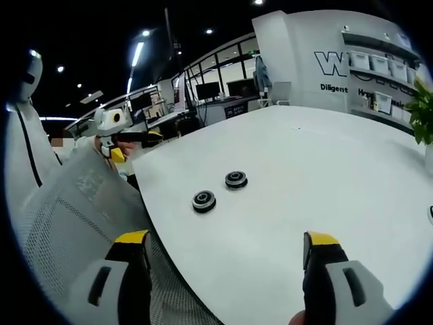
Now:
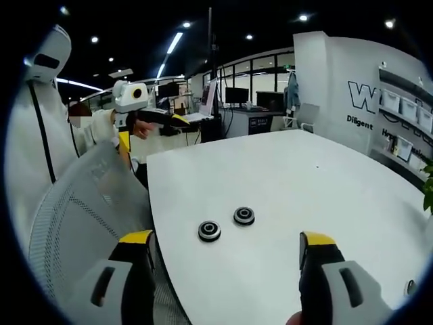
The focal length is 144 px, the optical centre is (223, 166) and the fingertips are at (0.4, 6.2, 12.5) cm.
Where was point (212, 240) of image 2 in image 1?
[207, 210]
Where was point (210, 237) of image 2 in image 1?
[204, 206]
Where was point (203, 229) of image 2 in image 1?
[196, 199]
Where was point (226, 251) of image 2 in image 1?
[223, 218]
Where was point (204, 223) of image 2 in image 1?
[197, 194]
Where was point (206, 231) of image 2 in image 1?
[199, 201]
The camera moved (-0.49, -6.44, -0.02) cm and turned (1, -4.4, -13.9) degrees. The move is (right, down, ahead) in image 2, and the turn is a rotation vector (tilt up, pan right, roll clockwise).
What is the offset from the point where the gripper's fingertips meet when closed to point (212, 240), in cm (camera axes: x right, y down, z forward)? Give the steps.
In image 1: (207, 210)
Lens distortion: too large to triangulate
Depth ≈ 23.9 cm
Right of the camera ≈ -2.0 cm
Down from the camera ≈ 13.7 cm
From the fingertips = (right, down, depth) - fingertips = (-2.0, 13.7, 23.9) - (0.4, 6.2, 12.5) = (-2.4, 7.5, 11.4) cm
Between the fingers? no
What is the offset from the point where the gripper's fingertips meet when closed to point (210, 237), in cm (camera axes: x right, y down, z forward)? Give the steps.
In image 1: (204, 206)
Lens distortion: too large to triangulate
Depth ≈ 23.3 cm
Right of the camera ≈ -2.4 cm
Down from the camera ≈ 12.6 cm
From the fingertips = (right, down, depth) - fingertips = (-2.4, 12.6, 23.3) - (0.4, 6.2, 12.5) = (-2.8, 6.4, 10.8) cm
Between the fingers? no
